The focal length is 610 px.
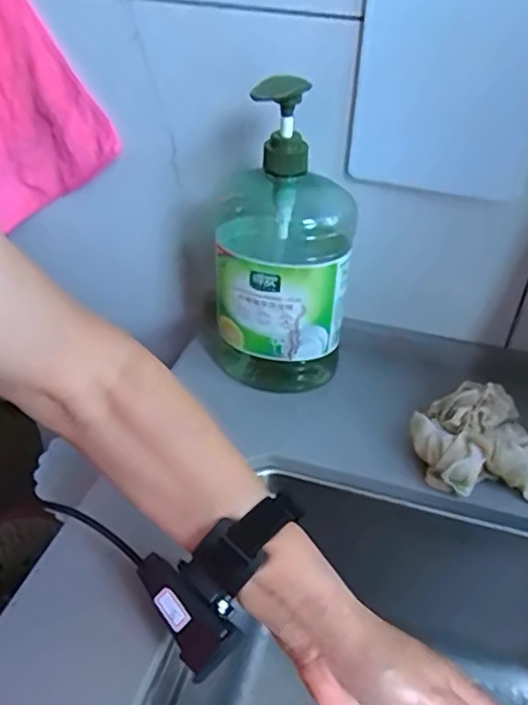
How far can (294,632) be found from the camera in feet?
1.123

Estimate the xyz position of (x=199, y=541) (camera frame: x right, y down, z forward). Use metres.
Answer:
(-0.038, 0.111, 0.358)

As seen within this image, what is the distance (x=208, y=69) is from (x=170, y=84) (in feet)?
0.133

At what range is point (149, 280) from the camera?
0.677 meters

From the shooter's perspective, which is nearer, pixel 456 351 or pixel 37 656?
pixel 37 656

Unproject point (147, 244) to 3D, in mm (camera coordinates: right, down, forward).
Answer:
(-125, -116, 660)

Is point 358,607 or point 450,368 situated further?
point 450,368

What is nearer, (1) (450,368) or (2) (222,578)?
(2) (222,578)

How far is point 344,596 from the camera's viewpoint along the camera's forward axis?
0.346 m

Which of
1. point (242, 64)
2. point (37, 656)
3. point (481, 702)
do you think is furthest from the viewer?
point (242, 64)

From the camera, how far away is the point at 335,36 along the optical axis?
1.605 feet

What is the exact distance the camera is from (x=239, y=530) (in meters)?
0.357

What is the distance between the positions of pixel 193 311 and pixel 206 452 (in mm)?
318

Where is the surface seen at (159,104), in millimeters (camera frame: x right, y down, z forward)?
(-97, -230, 572)

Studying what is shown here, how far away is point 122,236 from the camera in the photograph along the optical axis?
26.27 inches

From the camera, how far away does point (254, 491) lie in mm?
366

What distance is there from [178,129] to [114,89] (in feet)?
0.242

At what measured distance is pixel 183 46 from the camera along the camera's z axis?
537mm

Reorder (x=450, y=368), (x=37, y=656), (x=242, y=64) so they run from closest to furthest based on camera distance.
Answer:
(x=37, y=656), (x=242, y=64), (x=450, y=368)

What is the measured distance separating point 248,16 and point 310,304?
0.243 metres

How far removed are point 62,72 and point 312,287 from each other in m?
0.316

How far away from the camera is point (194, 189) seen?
0.599 meters
